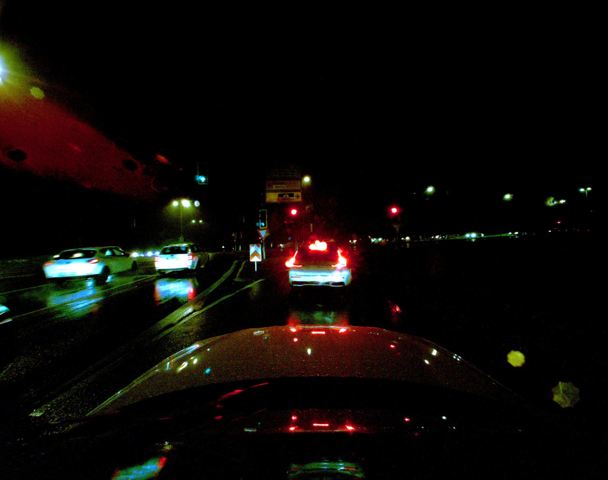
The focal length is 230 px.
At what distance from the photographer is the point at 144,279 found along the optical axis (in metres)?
9.35

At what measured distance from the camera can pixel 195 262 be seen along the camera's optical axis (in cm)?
1080

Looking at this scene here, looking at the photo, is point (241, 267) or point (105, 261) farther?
point (241, 267)

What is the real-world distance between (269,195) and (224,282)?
27.5ft

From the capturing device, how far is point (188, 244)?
11.0 m

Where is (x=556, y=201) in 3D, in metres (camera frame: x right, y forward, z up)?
(25.94, 23.80, 3.83)

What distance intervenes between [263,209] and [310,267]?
10652mm

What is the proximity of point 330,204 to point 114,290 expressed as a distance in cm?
4780

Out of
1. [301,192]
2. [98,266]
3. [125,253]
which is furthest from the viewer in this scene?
[301,192]

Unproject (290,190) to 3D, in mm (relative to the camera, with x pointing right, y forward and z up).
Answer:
(-1225, 15616, 3267)

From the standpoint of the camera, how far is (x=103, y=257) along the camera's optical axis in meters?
9.34

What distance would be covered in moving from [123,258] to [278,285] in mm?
8387

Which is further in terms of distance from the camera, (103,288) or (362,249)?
(362,249)

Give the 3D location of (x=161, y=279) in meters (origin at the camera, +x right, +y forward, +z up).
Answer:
(-6.21, 9.62, -1.69)

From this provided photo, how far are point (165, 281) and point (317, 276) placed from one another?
7.36 meters

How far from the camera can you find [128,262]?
11099 millimetres

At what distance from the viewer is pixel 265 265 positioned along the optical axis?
40.6ft

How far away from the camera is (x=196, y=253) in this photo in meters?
11.3

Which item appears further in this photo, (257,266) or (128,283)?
(257,266)

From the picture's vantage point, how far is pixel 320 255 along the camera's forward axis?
21.2ft

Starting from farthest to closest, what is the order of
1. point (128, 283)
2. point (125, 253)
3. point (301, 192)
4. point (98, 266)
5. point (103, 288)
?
point (301, 192) > point (125, 253) > point (98, 266) > point (128, 283) > point (103, 288)

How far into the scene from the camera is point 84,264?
851 centimetres

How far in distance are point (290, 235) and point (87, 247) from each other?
42514mm
